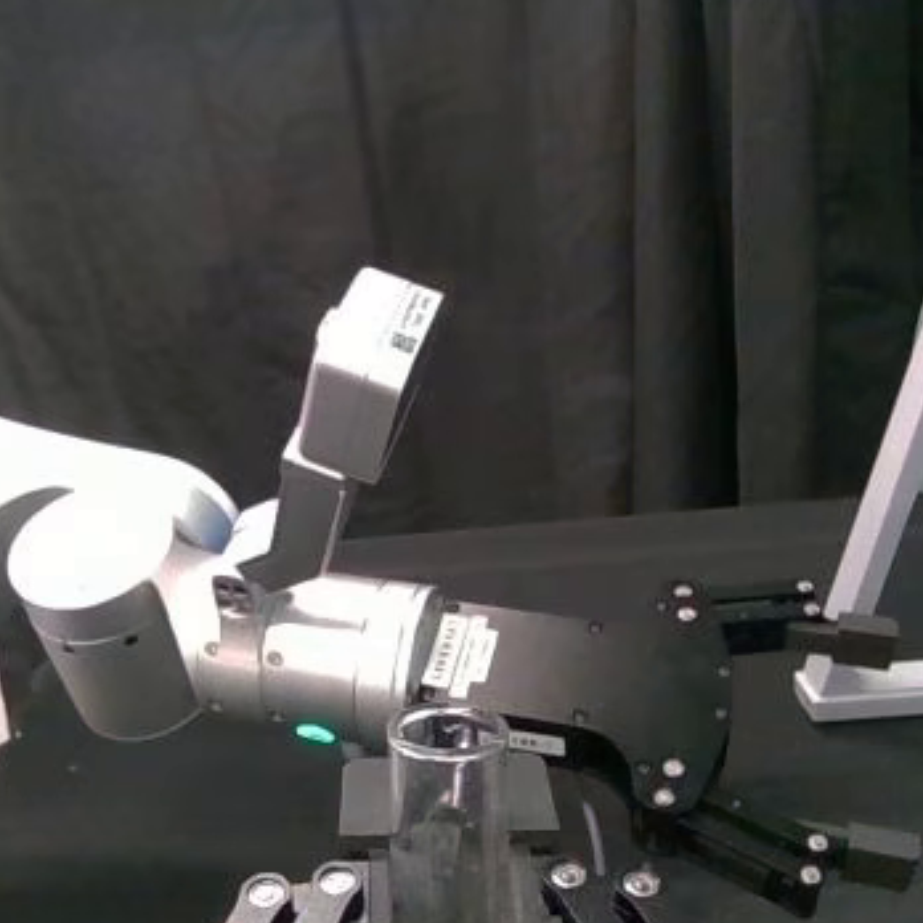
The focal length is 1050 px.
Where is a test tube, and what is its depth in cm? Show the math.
Pixel: (452, 908)
Endpoints: (390, 854), (506, 853)
Apparent size = √((506 - 390)² + (854 - 853)²) = 116 px
Physical size ≈ 1.7 cm
Depth = focal length × physical size / apparent size = 1050 × 1.7 / 116 = 15.4 cm
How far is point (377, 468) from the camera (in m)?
0.271
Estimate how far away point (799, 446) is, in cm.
82.5
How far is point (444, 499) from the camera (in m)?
1.292
